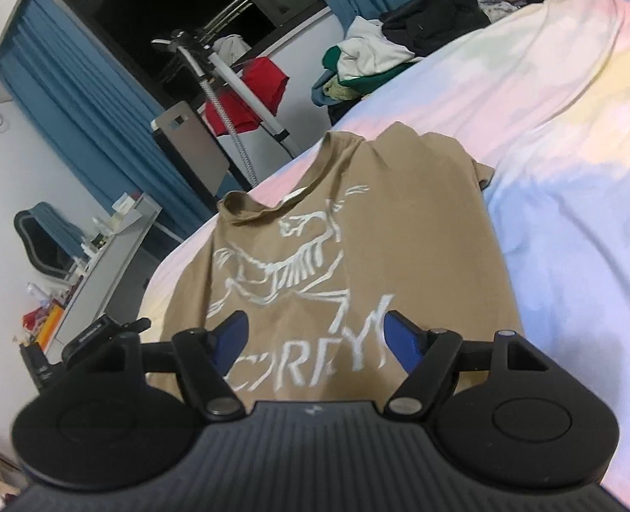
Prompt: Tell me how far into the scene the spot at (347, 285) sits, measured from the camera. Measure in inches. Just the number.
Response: 10.6

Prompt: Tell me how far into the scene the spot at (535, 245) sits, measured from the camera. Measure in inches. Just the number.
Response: 7.5

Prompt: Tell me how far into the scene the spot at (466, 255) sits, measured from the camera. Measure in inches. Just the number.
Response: 7.8

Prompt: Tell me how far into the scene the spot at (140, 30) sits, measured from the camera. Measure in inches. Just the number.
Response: 52.8

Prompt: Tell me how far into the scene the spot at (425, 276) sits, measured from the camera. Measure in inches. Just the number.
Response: 8.3

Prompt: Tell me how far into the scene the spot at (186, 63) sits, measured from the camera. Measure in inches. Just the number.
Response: 35.9

